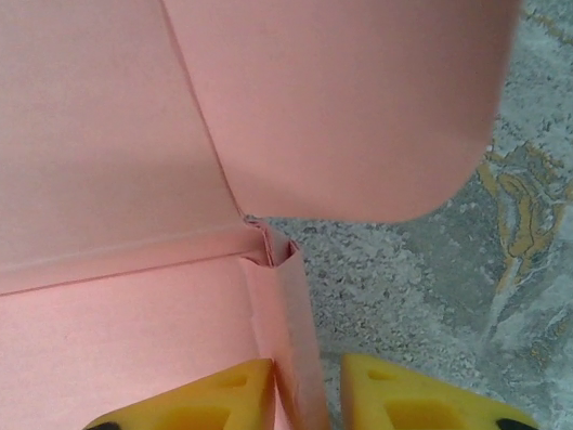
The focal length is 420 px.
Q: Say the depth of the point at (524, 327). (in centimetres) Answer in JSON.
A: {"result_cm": 10.9}
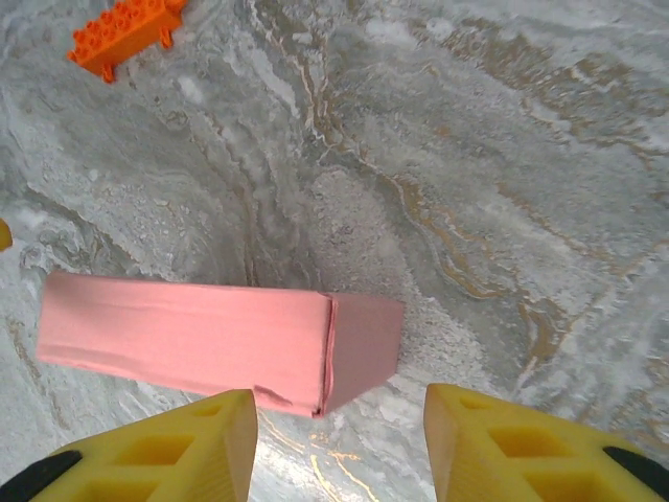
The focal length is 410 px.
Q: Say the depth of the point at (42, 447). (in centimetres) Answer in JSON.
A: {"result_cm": 32.6}
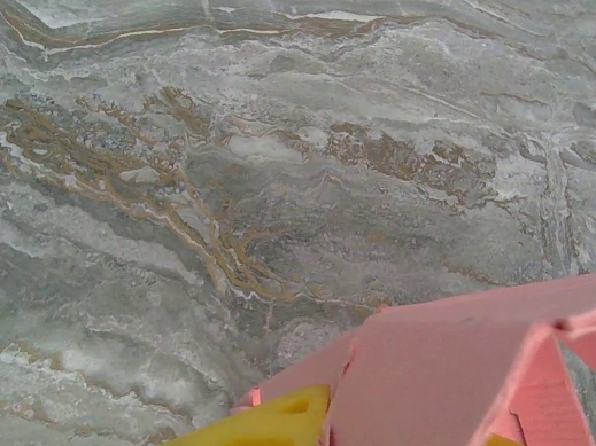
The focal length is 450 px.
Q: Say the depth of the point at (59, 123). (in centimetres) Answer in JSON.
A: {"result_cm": 21.1}
